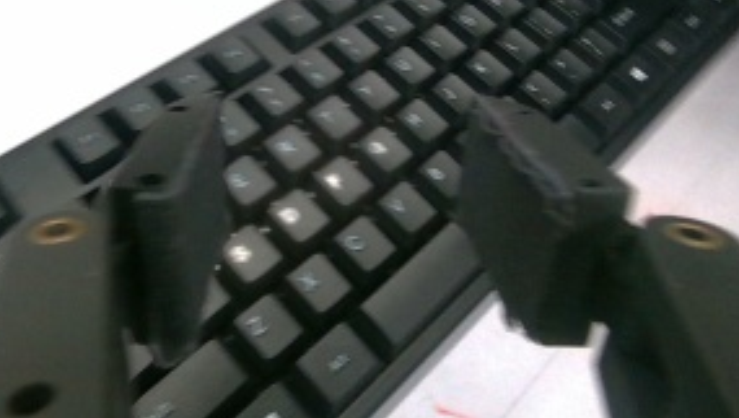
> what depth is the keys located at (483,24) at
~221 mm.
> what depth is the spot at pixel (276,11) at
~203 mm.
> what depth is the spot at pixel (356,377) at
~150 mm.
